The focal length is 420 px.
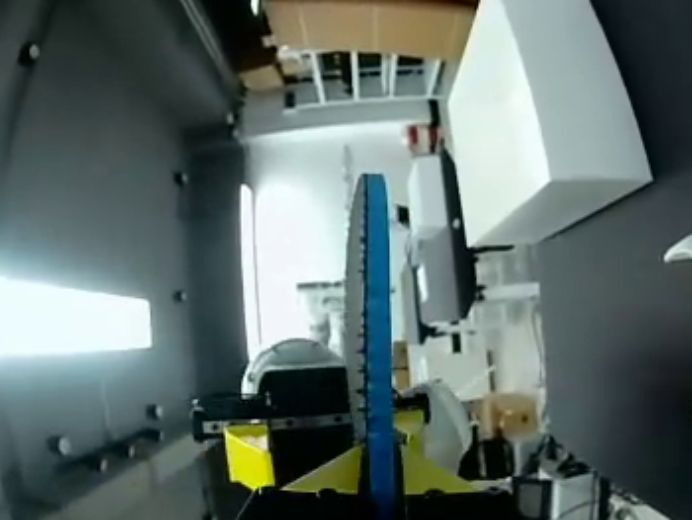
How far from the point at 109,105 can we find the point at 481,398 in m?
4.392

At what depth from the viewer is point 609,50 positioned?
0.403 metres

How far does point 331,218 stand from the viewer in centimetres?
480.3

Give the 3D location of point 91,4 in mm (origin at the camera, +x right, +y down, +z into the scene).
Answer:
(-2236, -2251, 2628)

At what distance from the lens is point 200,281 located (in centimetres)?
469.9

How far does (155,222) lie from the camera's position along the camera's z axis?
418.7 cm

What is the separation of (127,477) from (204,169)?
144.08 inches

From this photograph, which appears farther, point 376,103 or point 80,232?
point 376,103

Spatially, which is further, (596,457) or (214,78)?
(214,78)

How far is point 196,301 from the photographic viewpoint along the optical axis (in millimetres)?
4663

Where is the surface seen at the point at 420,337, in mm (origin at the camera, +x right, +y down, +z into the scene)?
(532, 553, 2953)

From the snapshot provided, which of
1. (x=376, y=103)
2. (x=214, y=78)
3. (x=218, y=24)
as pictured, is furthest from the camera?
(x=376, y=103)

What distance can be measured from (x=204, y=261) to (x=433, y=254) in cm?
345.3

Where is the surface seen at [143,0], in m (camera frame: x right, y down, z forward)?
(-1.828, -2.318, 2.870)

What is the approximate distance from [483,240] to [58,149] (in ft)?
10.773

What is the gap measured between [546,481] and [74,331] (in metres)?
2.313

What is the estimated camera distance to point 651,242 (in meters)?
0.390

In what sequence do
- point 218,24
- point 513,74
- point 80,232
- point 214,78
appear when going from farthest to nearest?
point 214,78, point 218,24, point 80,232, point 513,74

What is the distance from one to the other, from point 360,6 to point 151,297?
10.906 feet

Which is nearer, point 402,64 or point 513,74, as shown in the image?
point 513,74

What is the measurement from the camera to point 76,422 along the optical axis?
8.219ft

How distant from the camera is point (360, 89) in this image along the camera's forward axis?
4.922 m

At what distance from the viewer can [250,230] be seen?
486.5cm
